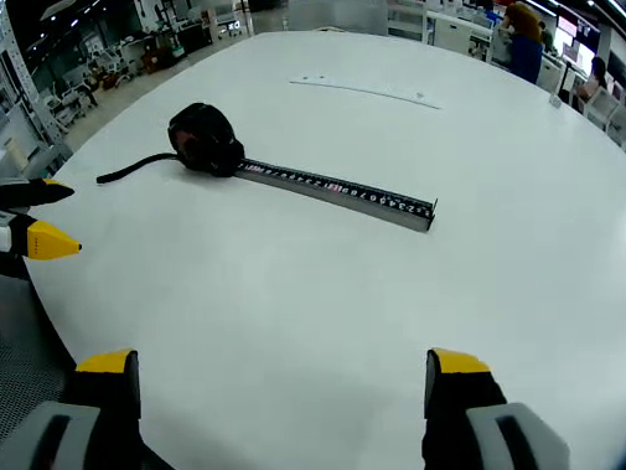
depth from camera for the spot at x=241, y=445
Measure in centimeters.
14.1 cm.
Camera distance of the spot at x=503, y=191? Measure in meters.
0.273 m.
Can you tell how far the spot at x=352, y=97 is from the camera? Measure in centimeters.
41.2 cm.
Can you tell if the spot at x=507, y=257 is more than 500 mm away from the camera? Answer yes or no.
No.
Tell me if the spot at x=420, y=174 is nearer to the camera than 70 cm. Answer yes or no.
Yes.
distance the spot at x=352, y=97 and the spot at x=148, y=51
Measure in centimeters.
519.9 cm.
